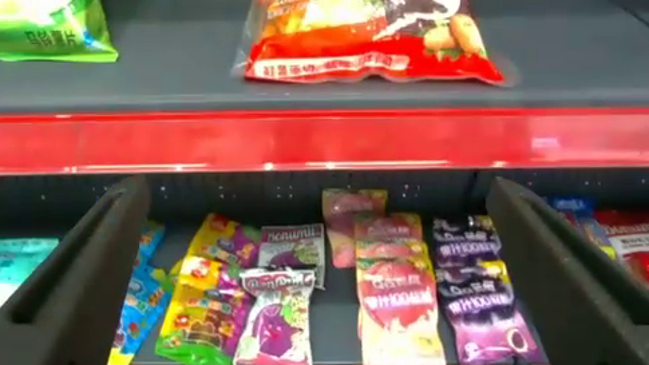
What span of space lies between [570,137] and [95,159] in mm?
317

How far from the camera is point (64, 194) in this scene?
70.0 centimetres

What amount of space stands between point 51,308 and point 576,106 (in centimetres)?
32.3

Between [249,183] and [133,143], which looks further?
[249,183]

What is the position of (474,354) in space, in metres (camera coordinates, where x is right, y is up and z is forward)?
(0.199, -0.231, 0.592)

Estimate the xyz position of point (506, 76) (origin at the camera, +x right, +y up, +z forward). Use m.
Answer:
(0.127, 0.073, 0.326)

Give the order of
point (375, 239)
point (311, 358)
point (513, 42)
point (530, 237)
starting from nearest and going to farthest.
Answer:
point (530, 237) → point (513, 42) → point (311, 358) → point (375, 239)

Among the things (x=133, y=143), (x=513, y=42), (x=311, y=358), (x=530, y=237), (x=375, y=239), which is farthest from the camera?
(x=375, y=239)

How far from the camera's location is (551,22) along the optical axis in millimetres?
405

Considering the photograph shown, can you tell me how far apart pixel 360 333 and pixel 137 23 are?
46.6 cm

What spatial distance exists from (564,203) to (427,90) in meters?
0.583

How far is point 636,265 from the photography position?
0.691 meters

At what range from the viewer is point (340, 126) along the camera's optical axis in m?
0.293

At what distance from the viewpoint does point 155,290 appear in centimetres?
63.0

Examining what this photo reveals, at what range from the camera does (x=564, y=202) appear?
77.7 cm

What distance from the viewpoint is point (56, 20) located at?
1.035 feet

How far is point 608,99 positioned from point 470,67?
0.091m

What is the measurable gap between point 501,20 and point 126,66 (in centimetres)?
31.4

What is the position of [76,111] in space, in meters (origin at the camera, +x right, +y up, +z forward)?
(-0.164, 0.047, 0.282)

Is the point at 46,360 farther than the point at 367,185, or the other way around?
the point at 367,185

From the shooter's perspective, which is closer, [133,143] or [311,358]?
[133,143]

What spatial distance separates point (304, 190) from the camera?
0.747m

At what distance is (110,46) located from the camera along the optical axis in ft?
1.107
